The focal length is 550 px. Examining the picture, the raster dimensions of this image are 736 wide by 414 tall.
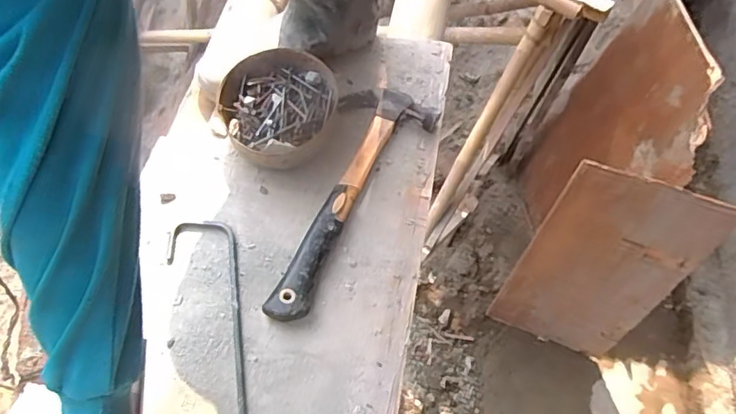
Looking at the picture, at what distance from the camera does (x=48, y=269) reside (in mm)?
275

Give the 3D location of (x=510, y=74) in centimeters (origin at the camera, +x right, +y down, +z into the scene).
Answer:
(53.7, -51.0, 223.8)

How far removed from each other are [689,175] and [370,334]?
2156 millimetres

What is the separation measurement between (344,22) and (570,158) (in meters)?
2.29

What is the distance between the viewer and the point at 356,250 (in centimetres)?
63.7

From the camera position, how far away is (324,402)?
54.8cm

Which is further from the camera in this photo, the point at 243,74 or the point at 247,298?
the point at 243,74

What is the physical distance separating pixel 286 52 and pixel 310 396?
401 millimetres

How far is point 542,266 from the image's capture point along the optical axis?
261.8cm

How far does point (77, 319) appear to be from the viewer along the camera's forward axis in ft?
0.97

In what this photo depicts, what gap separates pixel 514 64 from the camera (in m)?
2.24

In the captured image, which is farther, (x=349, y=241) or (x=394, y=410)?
(x=349, y=241)

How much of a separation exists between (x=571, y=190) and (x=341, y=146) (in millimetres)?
2164

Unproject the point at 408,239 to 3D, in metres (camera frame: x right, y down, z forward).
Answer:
(0.045, 0.038, 0.654)

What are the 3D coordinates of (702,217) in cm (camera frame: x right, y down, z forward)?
(136.9, 4.9, 248.5)

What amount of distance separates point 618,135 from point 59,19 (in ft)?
8.80

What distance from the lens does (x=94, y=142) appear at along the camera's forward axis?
10.13 inches

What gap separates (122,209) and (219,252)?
0.32 m

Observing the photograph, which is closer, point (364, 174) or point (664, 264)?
point (364, 174)

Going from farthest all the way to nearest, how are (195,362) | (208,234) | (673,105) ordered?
(673,105)
(208,234)
(195,362)

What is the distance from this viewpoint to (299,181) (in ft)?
2.19

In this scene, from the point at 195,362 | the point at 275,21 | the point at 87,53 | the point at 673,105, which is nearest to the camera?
the point at 87,53

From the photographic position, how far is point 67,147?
249 mm
